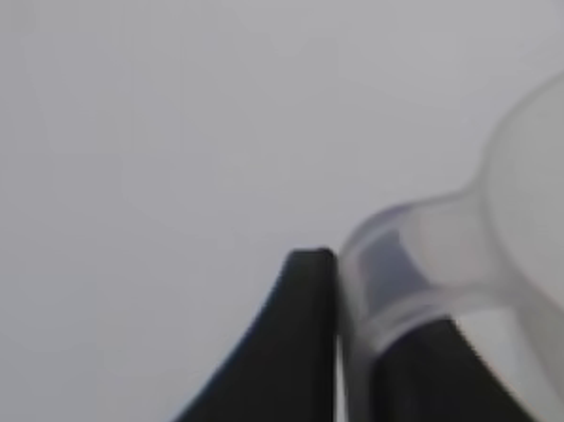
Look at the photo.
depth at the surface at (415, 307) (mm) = 104
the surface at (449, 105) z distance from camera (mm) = 497
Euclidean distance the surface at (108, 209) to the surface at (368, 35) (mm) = 156
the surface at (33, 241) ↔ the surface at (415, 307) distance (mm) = 377
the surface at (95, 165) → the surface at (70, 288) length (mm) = 57
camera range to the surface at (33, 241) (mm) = 459
